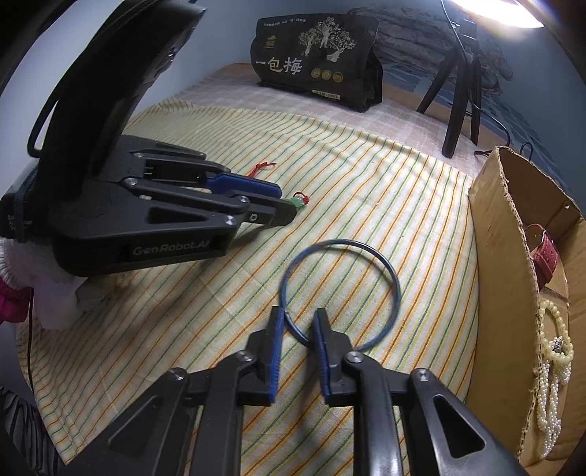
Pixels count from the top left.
Query: Which one is less deep in the scene, the point at (172, 354) or the point at (377, 83)?
(a) the point at (377, 83)
(b) the point at (172, 354)
Result: (b)
Query: What's the spatial distance between the point at (460, 219) and the point at (377, 83)?
(a) 0.24 metres
(b) 0.50 metres
Result: (a)
Query: Do you think the point at (136, 206) or the point at (389, 327) is closer to the camera?
(a) the point at (389, 327)
(b) the point at (136, 206)
Result: (b)
Query: What's the spatial distance between the point at (172, 354) and the point at (389, 327)?
(a) 0.22 metres
(b) 0.13 metres
Result: (b)
